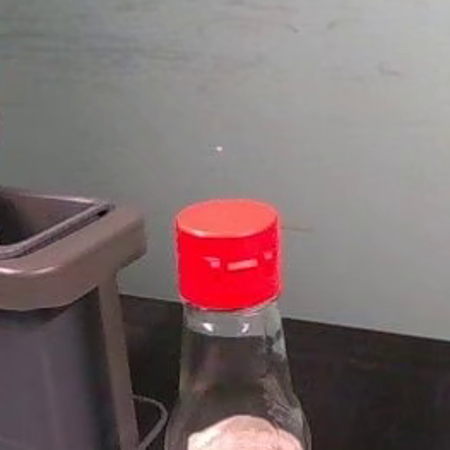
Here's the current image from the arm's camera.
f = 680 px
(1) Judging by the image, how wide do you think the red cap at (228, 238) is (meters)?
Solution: about 0.027 m
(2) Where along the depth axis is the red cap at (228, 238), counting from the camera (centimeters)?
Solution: about 17.3 cm
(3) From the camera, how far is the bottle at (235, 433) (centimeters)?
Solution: about 20.0 cm
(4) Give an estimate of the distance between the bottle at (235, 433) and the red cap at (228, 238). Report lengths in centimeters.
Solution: about 6.2 cm
